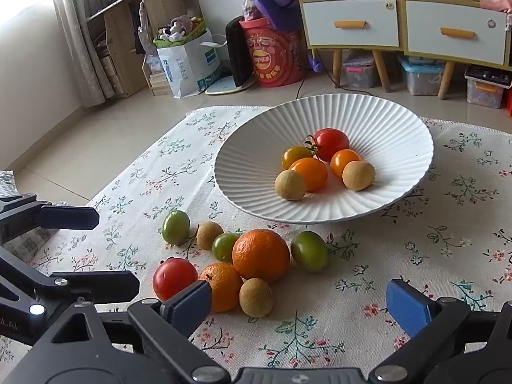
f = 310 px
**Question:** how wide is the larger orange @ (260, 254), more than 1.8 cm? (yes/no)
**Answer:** Yes.

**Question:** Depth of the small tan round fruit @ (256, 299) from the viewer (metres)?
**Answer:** 0.201 m.

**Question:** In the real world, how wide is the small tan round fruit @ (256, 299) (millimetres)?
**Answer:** 23 mm.

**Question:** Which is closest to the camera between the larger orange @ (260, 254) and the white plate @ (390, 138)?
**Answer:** The larger orange.

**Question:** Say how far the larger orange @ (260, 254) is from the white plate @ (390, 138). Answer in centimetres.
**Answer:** 17.7 cm.

